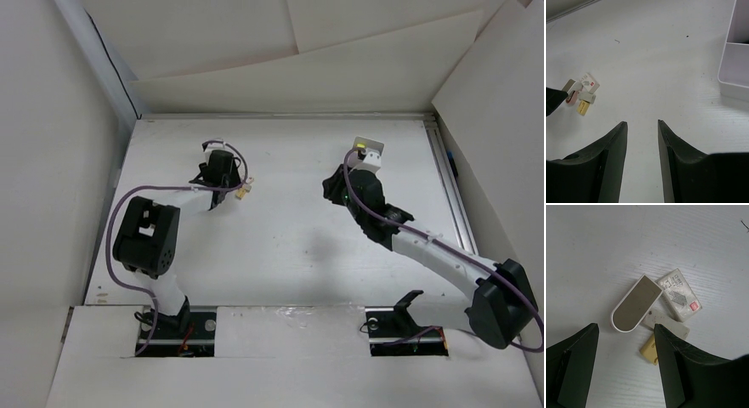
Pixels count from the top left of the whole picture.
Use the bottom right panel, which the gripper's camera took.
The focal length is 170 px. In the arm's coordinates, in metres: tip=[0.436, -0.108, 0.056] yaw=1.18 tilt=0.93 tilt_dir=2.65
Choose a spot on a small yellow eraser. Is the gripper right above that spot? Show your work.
Small yellow eraser: pixel (648, 350)
Where the gripper would land: (625, 326)
Gap right in the picture ≈ 0.027 m
Gap up in the picture ≈ -0.029 m
Picture right, in the arm's axes = (cos(yaw), sin(yaw)) = (cos(1.18), sin(1.18)) = (0.381, 0.925)
Picture up, in the arm's axes = (-sin(yaw), cos(yaw)) = (-0.925, 0.381)
Move = gap right · picture right + gap up · picture up = 0.027 · (0.381, 0.925) + (-0.029) · (-0.925, 0.381) = (0.037, 0.014) m
Goal = tip + move = (0.436, -0.108) + (0.037, 0.014) = (0.473, -0.094) m
Length of the move = √(0.037² + 0.014²) = 0.040 m
Lined up (within 0.02 m)? 0.040 ≥ 0.02, so no
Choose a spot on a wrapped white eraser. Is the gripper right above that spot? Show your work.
Wrapped white eraser: pixel (679, 294)
Where the gripper would land: (625, 326)
Gap right in the picture ≈ 0.062 m
Gap up in the picture ≈ 0.032 m
Picture right, in the arm's axes = (cos(yaw), sin(yaw)) = (cos(1.18), sin(1.18)) = (0.381, 0.925)
Picture up, in the arm's axes = (-sin(yaw), cos(yaw)) = (-0.925, 0.381)
Move = gap right · picture right + gap up · picture up = 0.062 · (0.381, 0.925) + 0.032 · (-0.925, 0.381) = (-0.006, 0.070) m
Goal = tip + move = (0.436, -0.108) + (-0.006, 0.070) = (0.430, -0.038) m
Length of the move = √((-0.006)² + 0.070²) = 0.070 m
Lined up (within 0.02 m)? 0.070 ≥ 0.02, so no
